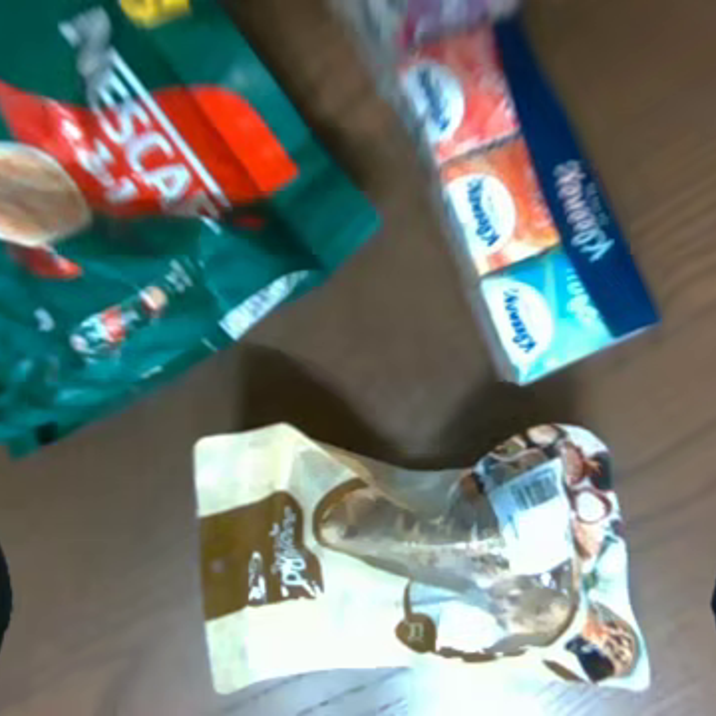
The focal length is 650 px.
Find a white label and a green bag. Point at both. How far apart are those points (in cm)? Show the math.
White label: pixel (480, 197), depth ≈ 28.7 cm
Green bag: pixel (82, 146), depth ≈ 29.7 cm
Offset in the image plane ≈ 18.4 cm
Depth offset = 29.7 − 28.7 = 1.0 cm
Straight-line distance = √(offset in the image plane² + depth offset²) = √(18.4² + 1.0²) = 18.4 cm
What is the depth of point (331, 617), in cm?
35.8
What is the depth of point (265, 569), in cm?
35.3
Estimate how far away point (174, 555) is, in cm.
36.9
